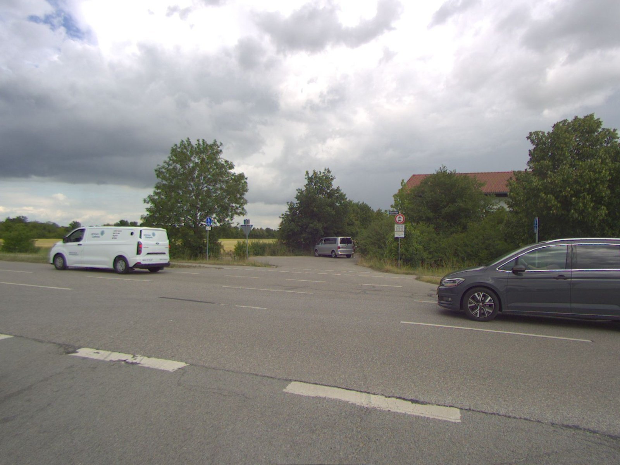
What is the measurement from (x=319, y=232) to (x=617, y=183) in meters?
28.9

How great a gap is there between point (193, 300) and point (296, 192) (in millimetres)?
33296

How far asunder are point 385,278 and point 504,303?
8252 millimetres

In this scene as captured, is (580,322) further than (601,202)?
No

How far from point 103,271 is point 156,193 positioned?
496 inches

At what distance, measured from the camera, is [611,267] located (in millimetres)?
6909

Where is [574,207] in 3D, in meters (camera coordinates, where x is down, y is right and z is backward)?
(-1.13, 12.72, -18.04)

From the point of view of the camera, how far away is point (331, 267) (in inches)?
838

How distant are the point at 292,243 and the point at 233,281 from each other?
95.4 ft

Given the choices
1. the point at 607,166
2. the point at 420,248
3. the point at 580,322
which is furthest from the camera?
the point at 420,248

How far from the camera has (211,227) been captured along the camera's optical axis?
29.2 metres

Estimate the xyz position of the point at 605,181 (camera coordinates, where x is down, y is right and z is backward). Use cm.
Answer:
(-271, 1641, -2082)

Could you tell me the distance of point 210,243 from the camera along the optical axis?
2714cm

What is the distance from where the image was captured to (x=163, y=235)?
1538 centimetres

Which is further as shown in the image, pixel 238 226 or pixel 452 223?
pixel 238 226

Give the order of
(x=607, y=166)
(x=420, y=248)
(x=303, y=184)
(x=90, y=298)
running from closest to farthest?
1. (x=90, y=298)
2. (x=607, y=166)
3. (x=420, y=248)
4. (x=303, y=184)

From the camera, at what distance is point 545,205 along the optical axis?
63.0 ft

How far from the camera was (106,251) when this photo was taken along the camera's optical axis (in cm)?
1584

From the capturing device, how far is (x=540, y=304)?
7032mm

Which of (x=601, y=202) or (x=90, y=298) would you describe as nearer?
(x=90, y=298)

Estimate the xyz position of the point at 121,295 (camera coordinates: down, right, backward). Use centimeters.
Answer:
(147, -456, -935)

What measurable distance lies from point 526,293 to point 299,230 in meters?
40.0

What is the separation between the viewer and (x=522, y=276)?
7.20m
